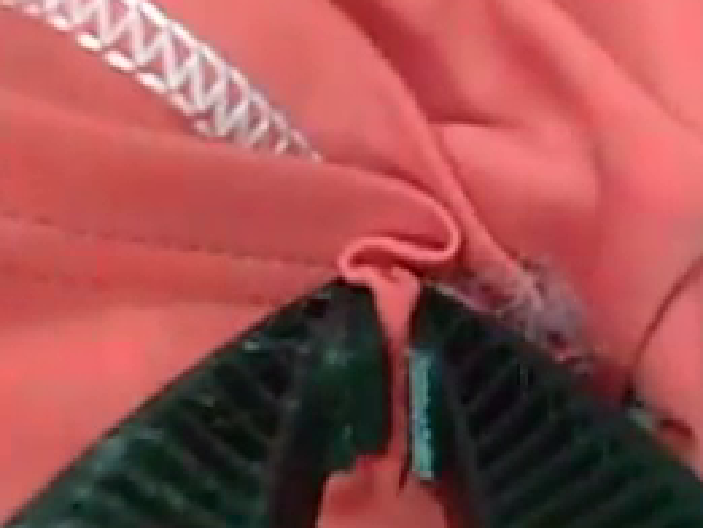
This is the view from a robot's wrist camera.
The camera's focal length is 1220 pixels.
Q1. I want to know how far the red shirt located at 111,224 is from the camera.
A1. 12.3 cm

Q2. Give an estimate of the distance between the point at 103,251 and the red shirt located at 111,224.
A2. 0.3 cm

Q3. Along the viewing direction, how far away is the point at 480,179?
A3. 12.3 cm

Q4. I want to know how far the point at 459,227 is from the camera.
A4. 12.4 cm

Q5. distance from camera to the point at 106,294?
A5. 12.8 cm

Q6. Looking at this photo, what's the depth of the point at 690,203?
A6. 11.9 cm

